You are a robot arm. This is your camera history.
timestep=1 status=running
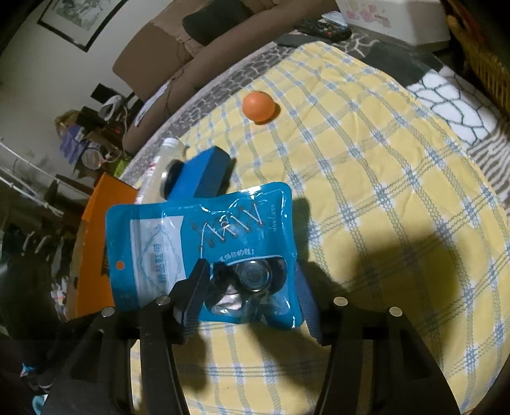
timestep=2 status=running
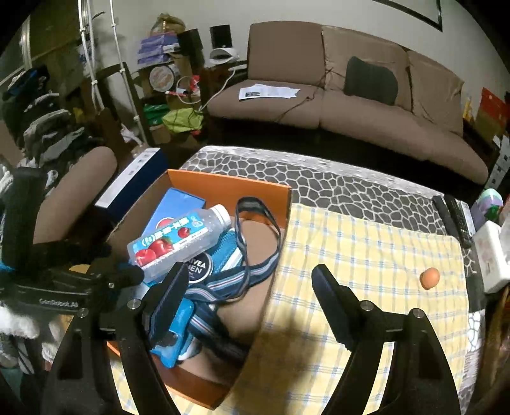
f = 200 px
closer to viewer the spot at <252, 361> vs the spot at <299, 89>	the spot at <252, 361>
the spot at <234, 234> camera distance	302 mm
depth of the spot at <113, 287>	119 mm
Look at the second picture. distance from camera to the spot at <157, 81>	1173 mm
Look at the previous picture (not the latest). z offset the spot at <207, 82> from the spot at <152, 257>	632 mm
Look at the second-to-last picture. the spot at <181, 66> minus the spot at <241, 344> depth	893 mm
